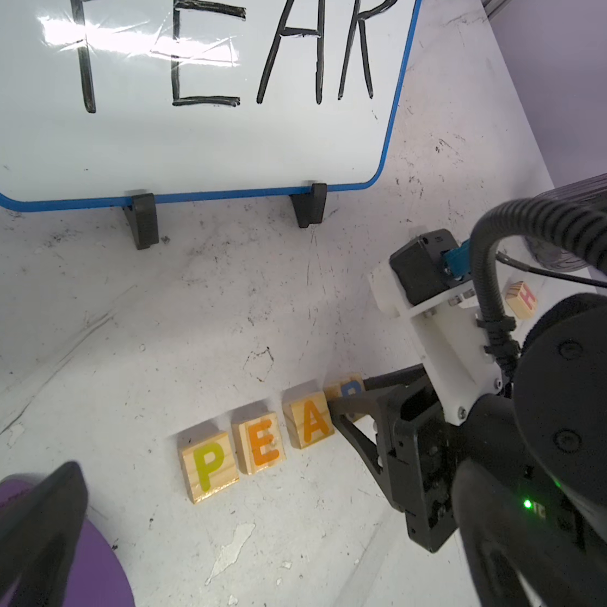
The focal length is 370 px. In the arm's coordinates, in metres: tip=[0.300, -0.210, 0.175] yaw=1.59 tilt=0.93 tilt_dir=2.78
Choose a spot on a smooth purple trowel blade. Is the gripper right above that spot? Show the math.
Smooth purple trowel blade: at (96, 585)
Going straight down, the gripper lands at: (162, 450)
Offset right in the picture ~ -0.030 m
Offset up in the picture ~ -0.053 m
Picture right, in the arm's axes = (cos(yaw), sin(yaw)) = (cos(1.59), sin(1.59)) = (-0.019, 1.000)
Picture up, in the arm's axes = (-sin(yaw), cos(yaw)) = (-1.000, -0.019)
Move = offset right * picture right + offset up * picture up = -0.030 * (-0.019, 1.000) + (-0.053) * (-1.000, -0.019) = (0.054, -0.029) m
Target = tip + move = (0.300, -0.210) + (0.054, -0.029) = (0.354, -0.239) m
Distance to move = sqrt(0.054**2 + (-0.029)**2) = 0.061 m
Lined up (within 0.02 m)? 0.061 >= 0.02, so no
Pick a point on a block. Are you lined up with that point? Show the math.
Block: at (209, 460)
Going straight down, the gripper lands at: (162, 450)
Offset right in the picture ~ 0.026 m
Offset up in the picture ~ -0.005 m
Picture right, in the arm's axes = (cos(yaw), sin(yaw)) = (cos(1.59), sin(1.59)) = (-0.019, 1.000)
Picture up, in the arm's axes = (-sin(yaw), cos(yaw)) = (-1.000, -0.019)
Move = offset right * picture right + offset up * picture up = 0.026 * (-0.019, 1.000) + (-0.005) * (-1.000, -0.019) = (0.005, 0.026) m
Target = tip + move = (0.300, -0.210) + (0.005, 0.026) = (0.305, -0.184) m
Distance to move = sqrt(0.005**2 + 0.026**2) = 0.026 m
Lined up (within 0.02 m)? 0.026 >= 0.02, so no
